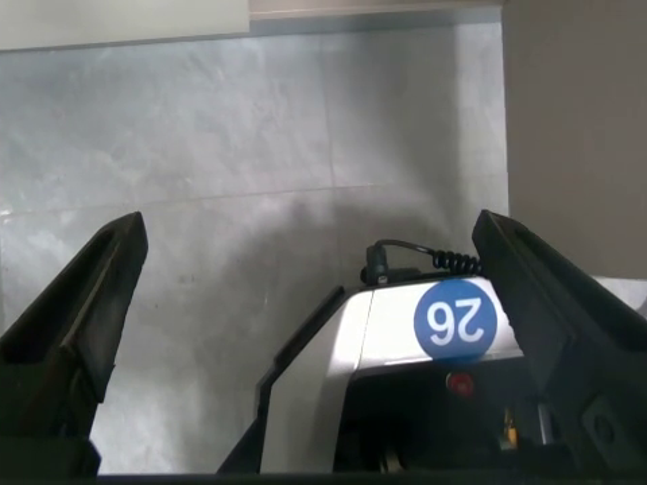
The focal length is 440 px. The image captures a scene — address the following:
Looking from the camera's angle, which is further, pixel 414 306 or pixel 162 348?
pixel 162 348

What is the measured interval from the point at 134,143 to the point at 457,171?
0.547 metres

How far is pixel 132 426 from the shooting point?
2.242 feet

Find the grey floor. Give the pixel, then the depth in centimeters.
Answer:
(228, 160), 71.8 centimeters

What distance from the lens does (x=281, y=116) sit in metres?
0.733

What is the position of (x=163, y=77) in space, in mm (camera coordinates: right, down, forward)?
(-264, -272, 702)

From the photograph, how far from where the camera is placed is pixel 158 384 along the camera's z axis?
2.260 feet

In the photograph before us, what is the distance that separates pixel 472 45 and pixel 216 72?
44.2 cm

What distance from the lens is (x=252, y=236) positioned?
2.359ft

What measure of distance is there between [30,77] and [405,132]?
0.626m

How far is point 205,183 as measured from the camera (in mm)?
711

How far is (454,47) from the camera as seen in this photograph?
0.782 meters

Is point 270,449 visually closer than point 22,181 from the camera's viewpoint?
Yes

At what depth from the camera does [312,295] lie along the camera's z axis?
730 mm

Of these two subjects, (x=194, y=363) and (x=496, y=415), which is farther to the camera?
(x=194, y=363)

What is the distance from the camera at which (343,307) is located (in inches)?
19.22

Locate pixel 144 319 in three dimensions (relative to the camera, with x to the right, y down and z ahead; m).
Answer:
(-0.292, 0.126, 0.688)

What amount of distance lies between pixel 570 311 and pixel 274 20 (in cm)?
61.3
